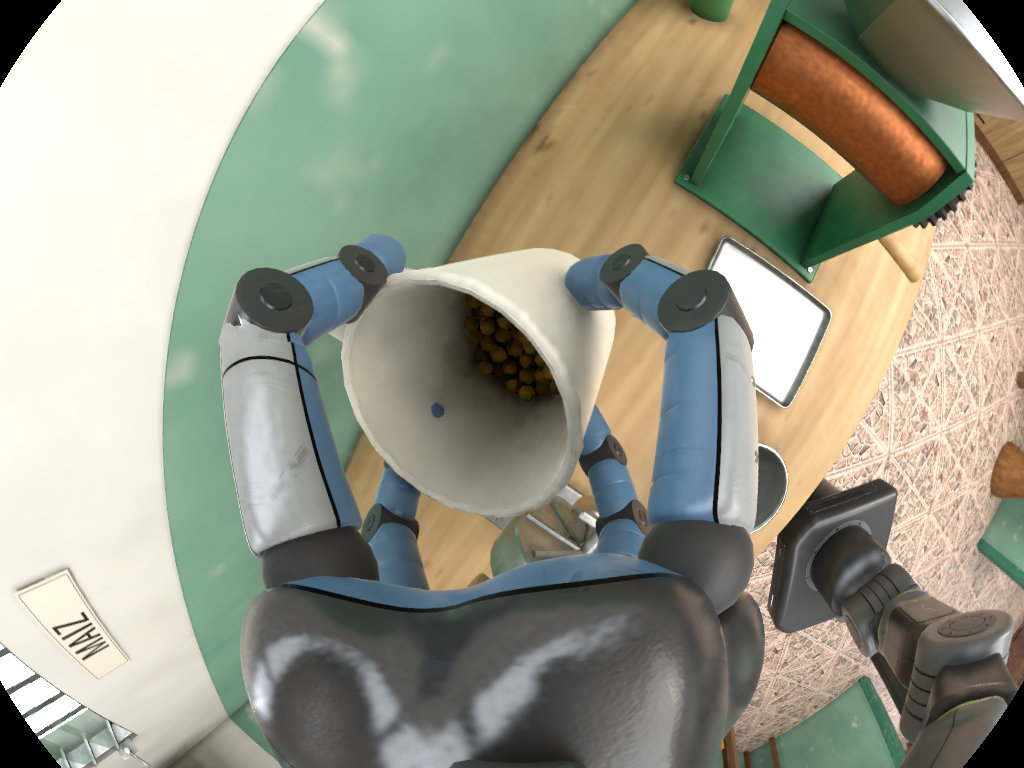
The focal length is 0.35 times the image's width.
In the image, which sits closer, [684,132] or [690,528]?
[690,528]

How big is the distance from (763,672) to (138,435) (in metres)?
2.694

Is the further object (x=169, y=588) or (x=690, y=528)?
(x=169, y=588)

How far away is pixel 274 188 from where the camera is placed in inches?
7.88

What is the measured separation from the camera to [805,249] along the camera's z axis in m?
0.347

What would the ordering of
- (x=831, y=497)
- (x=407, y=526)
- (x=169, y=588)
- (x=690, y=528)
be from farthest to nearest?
(x=831, y=497), (x=169, y=588), (x=407, y=526), (x=690, y=528)

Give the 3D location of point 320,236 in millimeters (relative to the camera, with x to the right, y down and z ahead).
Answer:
(-175, -135, 275)

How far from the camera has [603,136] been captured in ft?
1.356

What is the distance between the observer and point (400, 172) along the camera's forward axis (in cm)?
30.7

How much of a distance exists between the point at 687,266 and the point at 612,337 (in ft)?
1.123

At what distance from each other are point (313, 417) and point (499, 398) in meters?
0.131

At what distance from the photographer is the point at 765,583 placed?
1.215m

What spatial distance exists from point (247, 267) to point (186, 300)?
5.9 centimetres

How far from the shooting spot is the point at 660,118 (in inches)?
15.15

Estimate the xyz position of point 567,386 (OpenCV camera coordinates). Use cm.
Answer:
(1.3, 0.1, 8.3)

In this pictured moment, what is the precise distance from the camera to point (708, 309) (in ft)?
0.201

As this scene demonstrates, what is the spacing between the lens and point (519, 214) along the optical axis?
1.524 feet

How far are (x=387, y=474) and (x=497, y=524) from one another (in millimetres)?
431

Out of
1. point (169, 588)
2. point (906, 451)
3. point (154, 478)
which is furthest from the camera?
point (906, 451)

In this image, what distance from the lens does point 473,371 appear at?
0.181 meters

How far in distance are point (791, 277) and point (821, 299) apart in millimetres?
59

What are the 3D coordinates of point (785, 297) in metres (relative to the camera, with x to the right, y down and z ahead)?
(0.371, -0.117, 0.375)

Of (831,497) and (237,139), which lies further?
(831,497)
